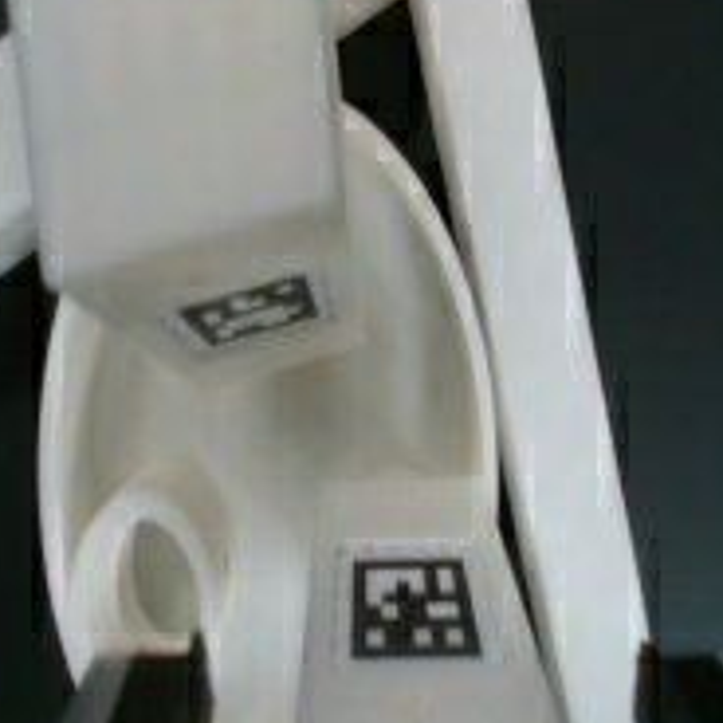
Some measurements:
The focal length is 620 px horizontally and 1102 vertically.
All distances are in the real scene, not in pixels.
<question>I'd like to know the distance between the spot at pixel <689, 599> and the spot at pixel <245, 304>.</question>
<answer>approx. 133 millimeters</answer>
<question>what is distance of the spot at pixel <245, 304> to the camera</question>
<answer>approx. 101 millimeters</answer>
<question>Report the depth value at the spot at pixel <626, 163>.</question>
<answer>approx. 160 millimeters</answer>
<question>distance camera the spot at pixel <225, 347></question>
<answer>approx. 120 millimeters</answer>
<question>Distance, the spot at pixel <225, 347> to the spot at pixel <88, 245>?</question>
<answer>approx. 45 millimeters</answer>
